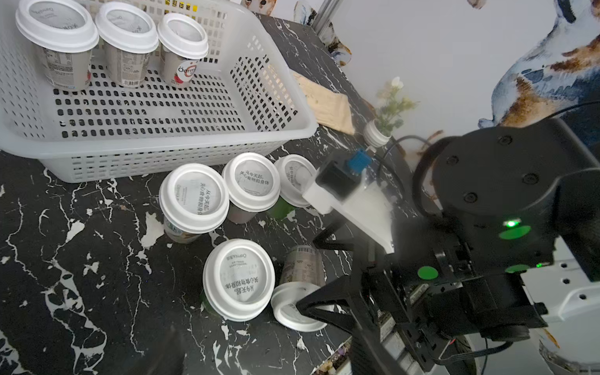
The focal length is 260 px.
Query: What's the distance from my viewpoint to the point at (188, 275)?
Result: 11.1 inches
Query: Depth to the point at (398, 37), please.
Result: 29.4 inches
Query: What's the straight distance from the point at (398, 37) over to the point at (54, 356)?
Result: 34.7 inches
